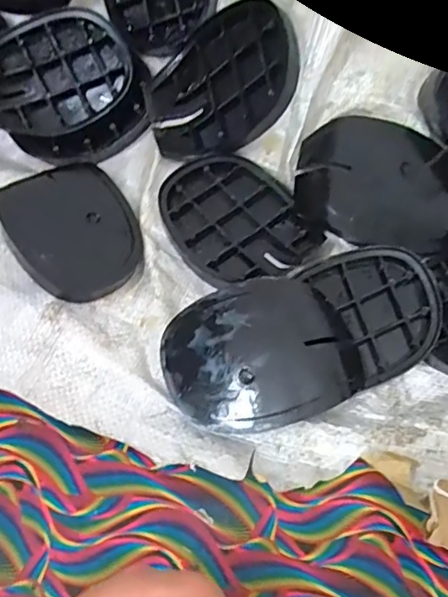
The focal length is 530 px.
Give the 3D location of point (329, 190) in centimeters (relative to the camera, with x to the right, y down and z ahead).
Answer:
(7.3, -7.5, 37.6)

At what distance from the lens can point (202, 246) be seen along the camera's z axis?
1.288 ft

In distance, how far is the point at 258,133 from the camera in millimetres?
400

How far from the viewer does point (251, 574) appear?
0.29 meters

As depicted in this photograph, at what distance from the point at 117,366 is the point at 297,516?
14.4 cm

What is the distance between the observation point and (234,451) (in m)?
0.32

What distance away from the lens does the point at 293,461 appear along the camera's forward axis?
12.55 inches

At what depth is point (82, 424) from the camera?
319mm

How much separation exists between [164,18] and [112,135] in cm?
9.9

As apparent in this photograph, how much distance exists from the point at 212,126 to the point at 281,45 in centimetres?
7.6

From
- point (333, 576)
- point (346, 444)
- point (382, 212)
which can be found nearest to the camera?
point (333, 576)

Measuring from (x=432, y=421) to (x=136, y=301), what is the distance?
21.0 cm

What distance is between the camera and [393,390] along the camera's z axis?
352mm

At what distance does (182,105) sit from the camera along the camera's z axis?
0.42 m

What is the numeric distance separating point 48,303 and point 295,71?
23.2 centimetres

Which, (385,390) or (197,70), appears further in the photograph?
(197,70)

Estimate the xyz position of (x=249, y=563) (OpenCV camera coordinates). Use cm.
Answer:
(1.4, 14.8, 29.3)

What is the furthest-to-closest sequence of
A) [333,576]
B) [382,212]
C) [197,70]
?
[197,70] > [382,212] > [333,576]

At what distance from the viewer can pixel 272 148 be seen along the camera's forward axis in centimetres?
40.7

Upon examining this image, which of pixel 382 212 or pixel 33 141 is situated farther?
pixel 33 141

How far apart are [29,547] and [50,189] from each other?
235mm

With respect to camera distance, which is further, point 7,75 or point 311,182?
point 7,75

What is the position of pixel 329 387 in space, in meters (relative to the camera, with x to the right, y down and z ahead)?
(0.061, 0.052, 0.311)
